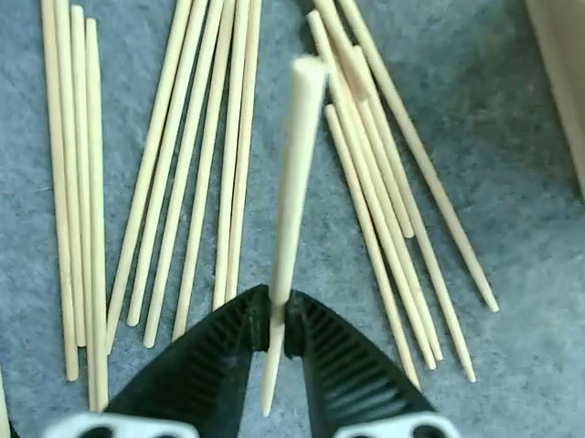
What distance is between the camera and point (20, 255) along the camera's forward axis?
19.8cm

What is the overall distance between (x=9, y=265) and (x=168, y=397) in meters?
0.164

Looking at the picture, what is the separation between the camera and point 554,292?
233 millimetres

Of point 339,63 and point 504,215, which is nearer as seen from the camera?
point 339,63

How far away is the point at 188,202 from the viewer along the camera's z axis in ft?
0.659

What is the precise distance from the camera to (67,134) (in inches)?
7.22

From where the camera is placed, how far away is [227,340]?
10.2cm

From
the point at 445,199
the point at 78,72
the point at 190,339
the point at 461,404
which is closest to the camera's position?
the point at 190,339

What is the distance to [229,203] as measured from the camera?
0.658ft

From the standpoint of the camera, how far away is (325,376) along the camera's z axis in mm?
90

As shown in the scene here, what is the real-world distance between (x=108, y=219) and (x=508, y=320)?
8.66 inches

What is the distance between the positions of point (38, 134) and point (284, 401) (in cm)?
18.1

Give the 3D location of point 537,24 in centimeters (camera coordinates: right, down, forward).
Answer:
(11.2, -9.3, 19.7)

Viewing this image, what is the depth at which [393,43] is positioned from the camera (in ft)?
0.640

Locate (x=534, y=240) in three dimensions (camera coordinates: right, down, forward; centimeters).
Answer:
(12.6, 1.2, 22.5)

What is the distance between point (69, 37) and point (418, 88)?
159 mm

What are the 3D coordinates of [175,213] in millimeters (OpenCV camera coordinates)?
(-62, -3, 198)

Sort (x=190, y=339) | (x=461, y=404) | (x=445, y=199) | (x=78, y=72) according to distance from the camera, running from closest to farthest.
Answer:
(x=190, y=339)
(x=78, y=72)
(x=445, y=199)
(x=461, y=404)

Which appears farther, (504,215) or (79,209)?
(504,215)

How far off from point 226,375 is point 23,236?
6.30 inches

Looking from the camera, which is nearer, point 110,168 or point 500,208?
point 110,168

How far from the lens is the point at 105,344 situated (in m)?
0.208

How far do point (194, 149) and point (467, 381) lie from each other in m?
0.198
